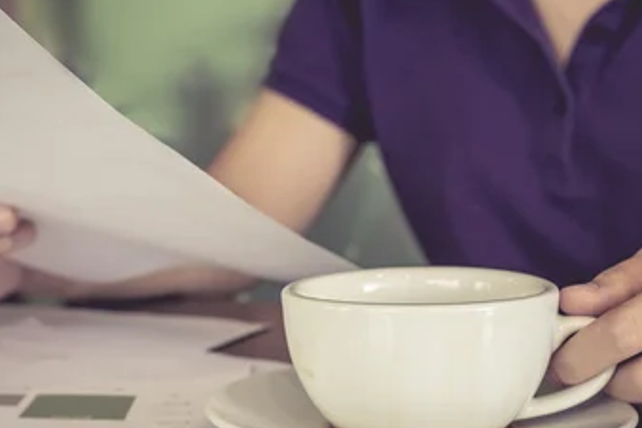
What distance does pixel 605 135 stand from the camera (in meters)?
0.79

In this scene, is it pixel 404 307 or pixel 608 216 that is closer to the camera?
pixel 404 307

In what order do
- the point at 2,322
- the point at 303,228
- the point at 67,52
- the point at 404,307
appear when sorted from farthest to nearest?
the point at 67,52 → the point at 303,228 → the point at 2,322 → the point at 404,307

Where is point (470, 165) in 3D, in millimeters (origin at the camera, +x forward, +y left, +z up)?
(858, -118, 38)

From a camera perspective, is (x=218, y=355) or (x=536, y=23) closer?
(x=218, y=355)

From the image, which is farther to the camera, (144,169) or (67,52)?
(67,52)

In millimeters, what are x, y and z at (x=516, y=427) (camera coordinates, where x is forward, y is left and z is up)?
(425, -76, -83)

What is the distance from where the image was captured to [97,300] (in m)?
0.83

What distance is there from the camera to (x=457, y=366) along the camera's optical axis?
37 centimetres

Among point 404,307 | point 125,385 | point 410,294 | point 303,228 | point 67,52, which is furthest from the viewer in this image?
point 67,52

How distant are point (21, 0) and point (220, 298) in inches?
26.0

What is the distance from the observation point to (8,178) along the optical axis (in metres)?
0.60

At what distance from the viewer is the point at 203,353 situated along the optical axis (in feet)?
2.07

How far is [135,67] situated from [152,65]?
0.07 feet

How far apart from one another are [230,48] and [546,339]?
3.50 ft

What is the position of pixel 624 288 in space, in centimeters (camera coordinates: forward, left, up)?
(42, -12, -3)

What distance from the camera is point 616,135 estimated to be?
79cm

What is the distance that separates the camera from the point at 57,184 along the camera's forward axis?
58 cm

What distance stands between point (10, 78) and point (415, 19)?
46 centimetres

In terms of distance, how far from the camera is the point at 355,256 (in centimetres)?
141

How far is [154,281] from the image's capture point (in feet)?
2.76

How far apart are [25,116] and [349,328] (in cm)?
22

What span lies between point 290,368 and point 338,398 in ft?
0.49
